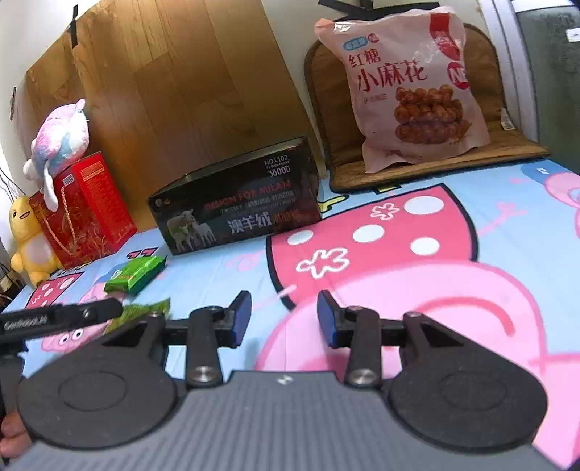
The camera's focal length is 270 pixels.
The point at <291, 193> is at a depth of 27.5 cm.
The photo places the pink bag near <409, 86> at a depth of 28.5 cm.
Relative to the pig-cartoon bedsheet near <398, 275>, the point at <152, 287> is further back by 10.3 cm.
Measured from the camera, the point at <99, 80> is 39.6 cm away.
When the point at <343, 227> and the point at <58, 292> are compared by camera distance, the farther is the point at <58, 292>.
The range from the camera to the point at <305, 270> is 21.5 cm.
